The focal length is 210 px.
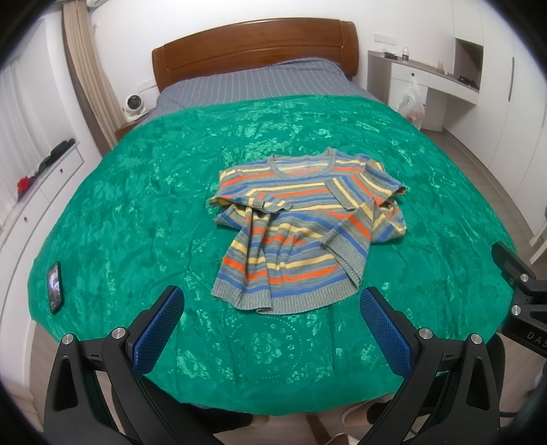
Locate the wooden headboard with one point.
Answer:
(253, 45)

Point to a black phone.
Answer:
(55, 287)

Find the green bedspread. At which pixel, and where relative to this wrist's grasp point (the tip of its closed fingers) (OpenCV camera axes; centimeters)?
(136,205), offset (-36.4, -9.3, 35.4)

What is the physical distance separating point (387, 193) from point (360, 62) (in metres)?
1.911

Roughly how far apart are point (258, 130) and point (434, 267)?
26.21 inches

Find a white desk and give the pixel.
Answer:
(427, 79)

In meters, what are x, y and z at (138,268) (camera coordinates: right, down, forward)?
(-0.263, 0.083, 0.351)

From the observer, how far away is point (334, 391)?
0.681 feet

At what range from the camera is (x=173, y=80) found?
141.5 centimetres

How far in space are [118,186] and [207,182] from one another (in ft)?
1.151

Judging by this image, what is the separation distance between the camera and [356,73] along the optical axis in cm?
140.6

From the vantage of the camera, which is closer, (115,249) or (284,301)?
(284,301)

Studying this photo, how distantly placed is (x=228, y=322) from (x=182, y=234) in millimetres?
205

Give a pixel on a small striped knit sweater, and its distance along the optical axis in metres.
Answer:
(301,223), 0.368 metres

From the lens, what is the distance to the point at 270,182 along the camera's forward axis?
0.480m

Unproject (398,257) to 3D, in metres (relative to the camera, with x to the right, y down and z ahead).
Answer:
(0.220, 0.054, 0.314)

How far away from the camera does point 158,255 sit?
366mm

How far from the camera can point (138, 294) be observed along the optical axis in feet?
1.030

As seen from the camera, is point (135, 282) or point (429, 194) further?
point (429, 194)

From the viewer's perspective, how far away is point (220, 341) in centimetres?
26.5

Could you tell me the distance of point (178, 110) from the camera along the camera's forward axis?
3.555 feet

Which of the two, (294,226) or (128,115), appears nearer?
(294,226)
